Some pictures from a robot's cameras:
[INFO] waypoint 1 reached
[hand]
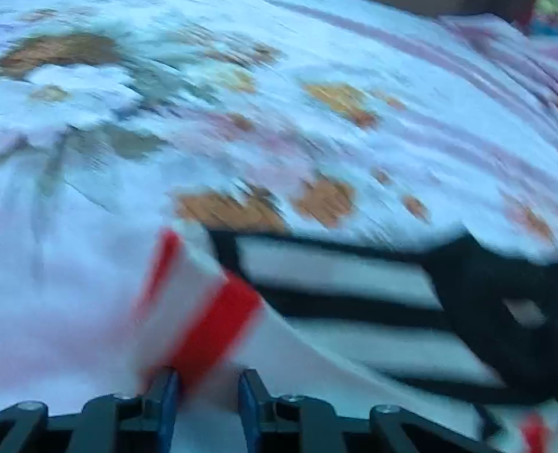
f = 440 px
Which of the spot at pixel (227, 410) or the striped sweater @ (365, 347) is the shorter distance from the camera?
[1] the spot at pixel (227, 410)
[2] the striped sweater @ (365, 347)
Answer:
1
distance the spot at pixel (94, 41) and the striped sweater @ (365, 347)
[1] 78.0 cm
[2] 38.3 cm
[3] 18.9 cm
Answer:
2
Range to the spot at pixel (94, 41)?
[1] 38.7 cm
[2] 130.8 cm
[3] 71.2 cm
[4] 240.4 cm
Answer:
1
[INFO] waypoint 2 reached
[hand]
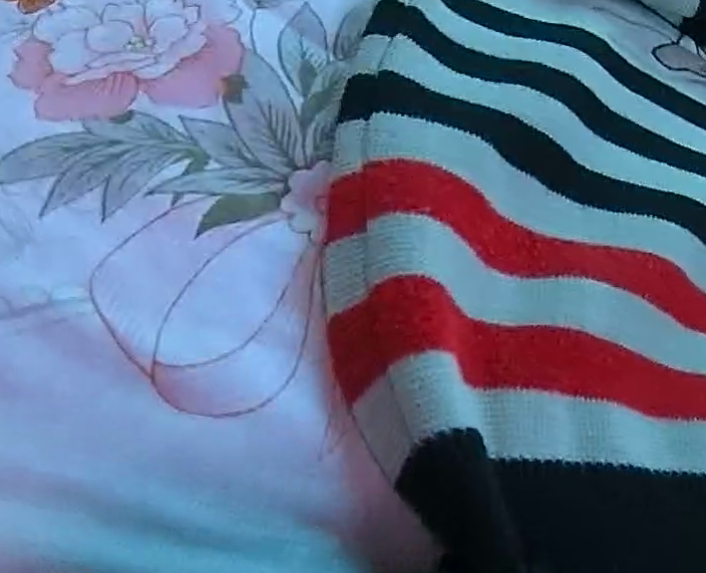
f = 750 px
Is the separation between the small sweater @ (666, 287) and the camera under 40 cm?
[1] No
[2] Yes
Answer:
2
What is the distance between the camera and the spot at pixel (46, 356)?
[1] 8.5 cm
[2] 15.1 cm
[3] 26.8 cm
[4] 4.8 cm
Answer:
2
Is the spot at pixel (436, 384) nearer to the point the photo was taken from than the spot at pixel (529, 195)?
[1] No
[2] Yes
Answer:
2
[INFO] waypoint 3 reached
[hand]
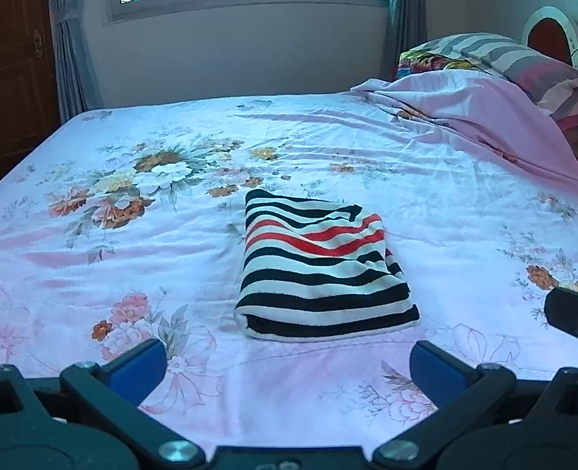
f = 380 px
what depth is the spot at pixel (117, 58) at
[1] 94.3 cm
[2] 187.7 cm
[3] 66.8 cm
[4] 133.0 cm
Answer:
2
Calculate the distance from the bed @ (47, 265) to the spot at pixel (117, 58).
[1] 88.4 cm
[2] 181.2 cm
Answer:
2
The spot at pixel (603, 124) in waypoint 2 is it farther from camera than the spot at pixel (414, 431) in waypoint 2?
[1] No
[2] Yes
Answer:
2
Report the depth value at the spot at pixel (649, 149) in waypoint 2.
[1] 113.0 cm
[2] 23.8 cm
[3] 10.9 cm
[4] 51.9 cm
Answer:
2
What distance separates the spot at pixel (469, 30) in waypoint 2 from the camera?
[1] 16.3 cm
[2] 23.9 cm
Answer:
2
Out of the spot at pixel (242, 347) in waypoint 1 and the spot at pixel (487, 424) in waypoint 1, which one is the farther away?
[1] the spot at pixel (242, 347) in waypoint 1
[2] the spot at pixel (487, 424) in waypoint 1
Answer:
2
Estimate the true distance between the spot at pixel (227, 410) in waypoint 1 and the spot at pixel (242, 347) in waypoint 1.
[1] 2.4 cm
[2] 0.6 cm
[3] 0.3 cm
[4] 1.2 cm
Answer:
1
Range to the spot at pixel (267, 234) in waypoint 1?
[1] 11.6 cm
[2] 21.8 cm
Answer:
2
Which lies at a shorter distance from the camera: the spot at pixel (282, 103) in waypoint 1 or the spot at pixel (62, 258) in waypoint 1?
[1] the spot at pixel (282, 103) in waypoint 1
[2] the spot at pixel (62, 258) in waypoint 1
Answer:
2
